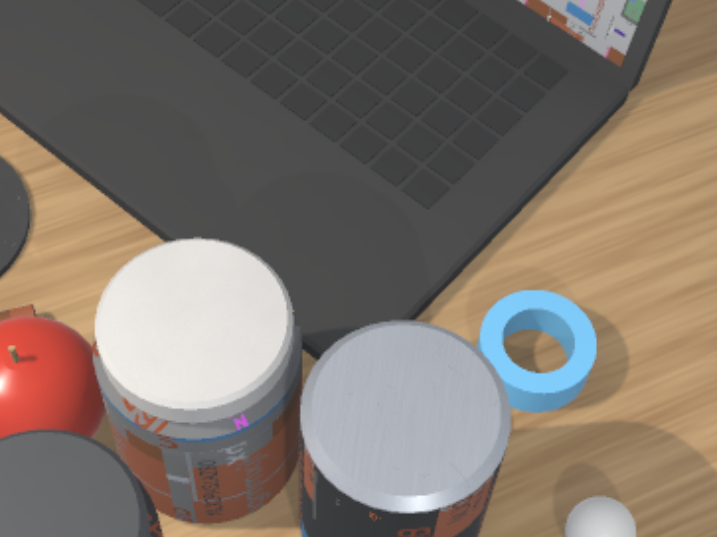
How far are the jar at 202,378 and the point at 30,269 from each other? 7.0 inches
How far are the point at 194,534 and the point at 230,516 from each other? 0.7 inches
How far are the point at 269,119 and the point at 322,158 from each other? 1.3 inches
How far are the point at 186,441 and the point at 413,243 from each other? 7.0 inches
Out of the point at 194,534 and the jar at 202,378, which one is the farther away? the point at 194,534
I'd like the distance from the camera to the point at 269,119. 26.0 inches
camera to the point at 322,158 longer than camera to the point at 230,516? yes
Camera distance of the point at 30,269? 24.6 inches
